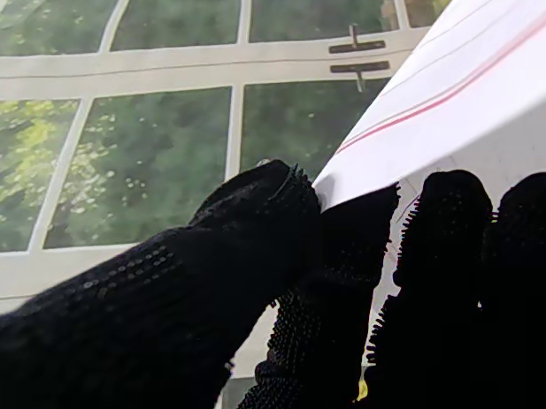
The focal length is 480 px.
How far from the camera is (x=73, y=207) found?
50.7 cm

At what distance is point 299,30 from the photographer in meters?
0.593

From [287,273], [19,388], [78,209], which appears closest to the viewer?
[19,388]

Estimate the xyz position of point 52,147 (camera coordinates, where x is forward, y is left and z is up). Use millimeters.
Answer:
(545, 217, 57)

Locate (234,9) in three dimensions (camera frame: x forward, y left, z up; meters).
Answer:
(0.631, 0.045, 0.245)

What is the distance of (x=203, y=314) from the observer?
0.070 meters

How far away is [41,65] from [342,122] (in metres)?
0.355

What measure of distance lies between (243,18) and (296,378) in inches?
22.74

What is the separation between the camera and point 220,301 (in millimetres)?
73

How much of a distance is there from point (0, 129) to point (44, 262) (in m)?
0.174

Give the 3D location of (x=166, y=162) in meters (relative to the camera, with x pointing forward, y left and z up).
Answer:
(0.524, 0.103, 0.042)

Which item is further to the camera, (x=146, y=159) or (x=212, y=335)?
(x=146, y=159)

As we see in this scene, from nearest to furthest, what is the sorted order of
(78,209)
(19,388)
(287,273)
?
1. (19,388)
2. (287,273)
3. (78,209)

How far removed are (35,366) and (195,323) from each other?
18mm

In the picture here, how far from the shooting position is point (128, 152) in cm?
53.6

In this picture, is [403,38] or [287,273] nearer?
[287,273]

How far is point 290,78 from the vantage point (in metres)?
0.560

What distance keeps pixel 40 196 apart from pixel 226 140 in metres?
0.182

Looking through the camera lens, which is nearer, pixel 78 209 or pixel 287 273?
pixel 287 273

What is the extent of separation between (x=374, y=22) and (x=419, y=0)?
0.220 ft

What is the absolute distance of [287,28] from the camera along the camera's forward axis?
59.8 cm

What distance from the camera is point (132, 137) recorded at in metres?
0.545

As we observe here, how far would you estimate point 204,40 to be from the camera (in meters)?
0.610
